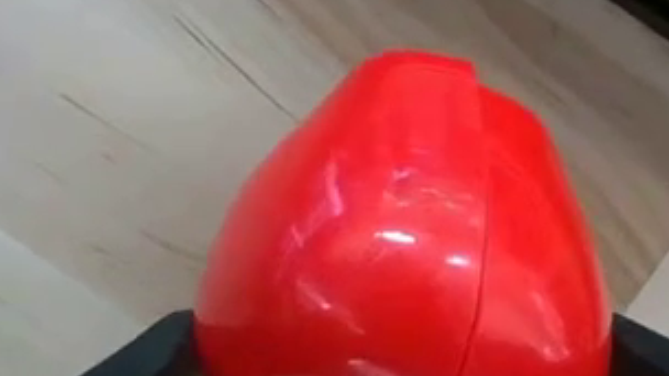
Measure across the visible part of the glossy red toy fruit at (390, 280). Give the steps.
Physical size ≈ 5.4 cm
Edges: (196, 331), (586, 230)
Size in pixels = √((586 − 196)² + (331 − 230)²) = 403 px
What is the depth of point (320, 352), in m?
0.08
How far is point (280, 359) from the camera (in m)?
0.09
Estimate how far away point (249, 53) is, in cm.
13.1
